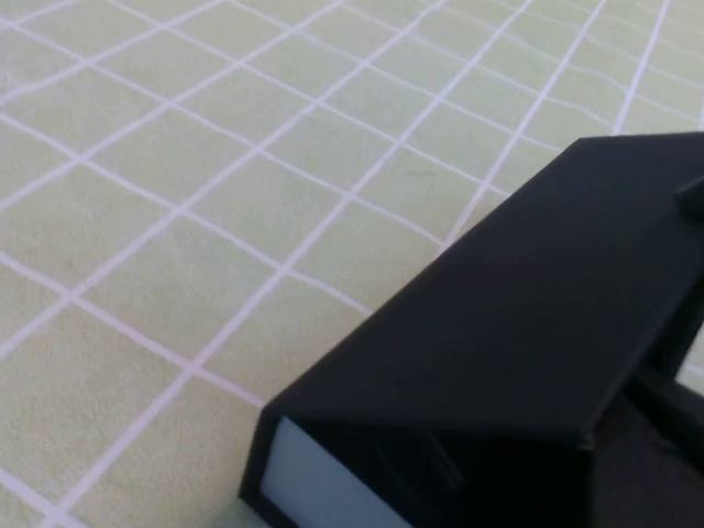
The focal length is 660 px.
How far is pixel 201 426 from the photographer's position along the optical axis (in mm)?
163

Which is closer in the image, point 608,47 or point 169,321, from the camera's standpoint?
point 169,321

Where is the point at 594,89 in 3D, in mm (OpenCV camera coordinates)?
(128, -95, 347)

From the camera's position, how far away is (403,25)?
13.86 inches

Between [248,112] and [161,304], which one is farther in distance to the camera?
[248,112]

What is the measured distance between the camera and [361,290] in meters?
0.208

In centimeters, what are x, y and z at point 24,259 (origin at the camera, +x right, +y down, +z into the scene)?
(-9.1, -0.4, 18.8)

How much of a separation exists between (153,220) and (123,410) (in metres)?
0.069

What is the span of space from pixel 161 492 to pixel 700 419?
11.2 cm

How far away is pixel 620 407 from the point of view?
9.3 centimetres

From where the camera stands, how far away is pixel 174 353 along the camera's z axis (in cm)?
17.7

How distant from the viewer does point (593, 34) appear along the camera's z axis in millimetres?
398

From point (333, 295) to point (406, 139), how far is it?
0.327 feet

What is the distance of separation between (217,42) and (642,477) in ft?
0.889

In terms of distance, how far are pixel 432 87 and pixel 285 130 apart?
0.087 metres

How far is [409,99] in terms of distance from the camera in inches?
11.79

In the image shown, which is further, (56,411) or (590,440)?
(56,411)

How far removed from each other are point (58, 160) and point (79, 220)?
30 millimetres

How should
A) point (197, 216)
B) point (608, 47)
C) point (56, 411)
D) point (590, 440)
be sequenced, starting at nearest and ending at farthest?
point (590, 440) < point (56, 411) < point (197, 216) < point (608, 47)

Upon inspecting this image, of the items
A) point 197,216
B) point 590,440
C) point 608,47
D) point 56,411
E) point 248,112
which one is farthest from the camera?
point 608,47

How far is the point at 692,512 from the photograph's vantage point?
2.70 inches

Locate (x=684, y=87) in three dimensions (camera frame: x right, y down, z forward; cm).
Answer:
(18.8, -10.3, 37.3)

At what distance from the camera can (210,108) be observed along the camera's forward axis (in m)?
0.260
